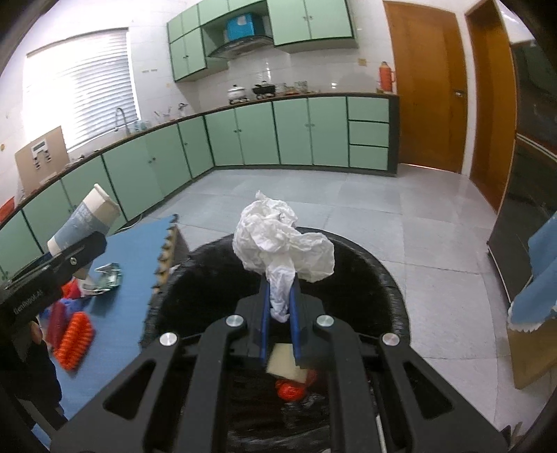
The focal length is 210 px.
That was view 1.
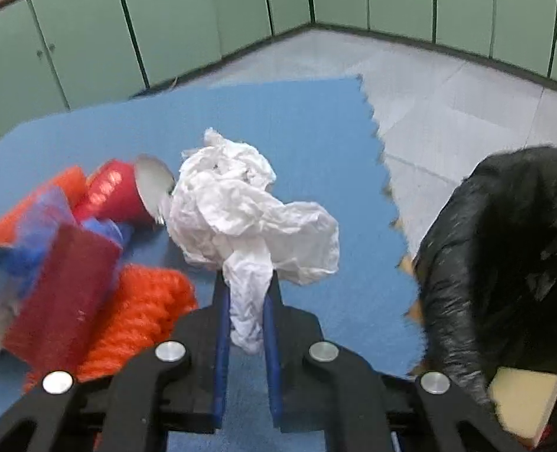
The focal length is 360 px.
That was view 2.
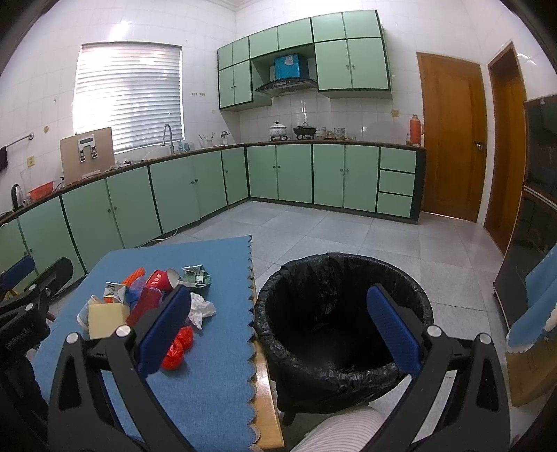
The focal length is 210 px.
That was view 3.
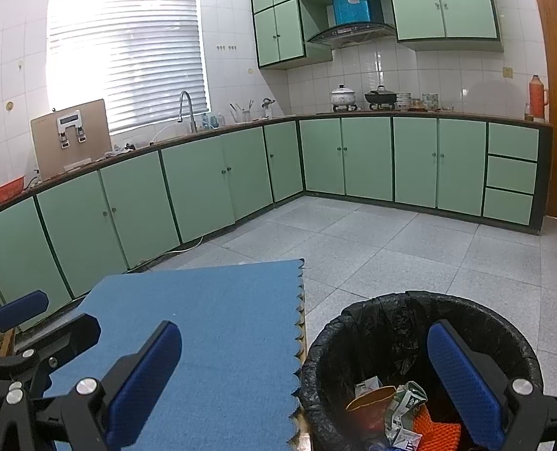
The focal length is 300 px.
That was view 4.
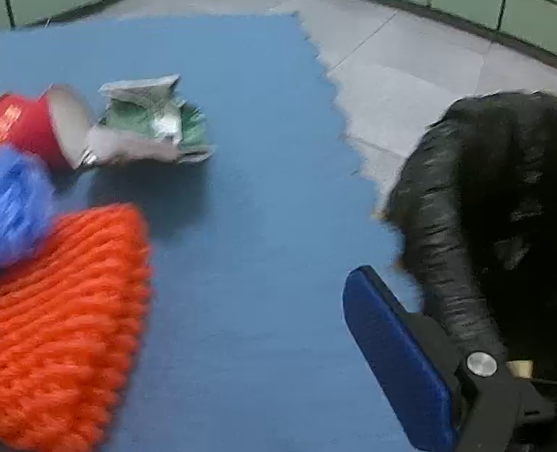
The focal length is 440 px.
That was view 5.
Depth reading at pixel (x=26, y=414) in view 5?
0.12m
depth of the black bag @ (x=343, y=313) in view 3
0.49m
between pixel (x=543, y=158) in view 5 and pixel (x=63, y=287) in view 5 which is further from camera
pixel (x=543, y=158) in view 5
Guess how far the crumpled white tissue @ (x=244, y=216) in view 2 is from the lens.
0.12m
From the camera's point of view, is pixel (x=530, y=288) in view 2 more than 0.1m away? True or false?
true
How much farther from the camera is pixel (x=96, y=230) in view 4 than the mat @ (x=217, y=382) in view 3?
1.32m
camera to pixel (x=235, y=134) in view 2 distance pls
0.35m
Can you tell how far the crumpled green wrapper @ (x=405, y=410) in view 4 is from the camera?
0.44m
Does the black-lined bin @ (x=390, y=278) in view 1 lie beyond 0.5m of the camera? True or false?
false
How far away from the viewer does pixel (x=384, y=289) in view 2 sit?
0.21m
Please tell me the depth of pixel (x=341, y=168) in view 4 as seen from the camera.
2.45m
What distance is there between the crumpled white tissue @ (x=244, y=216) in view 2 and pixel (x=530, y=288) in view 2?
0.32m
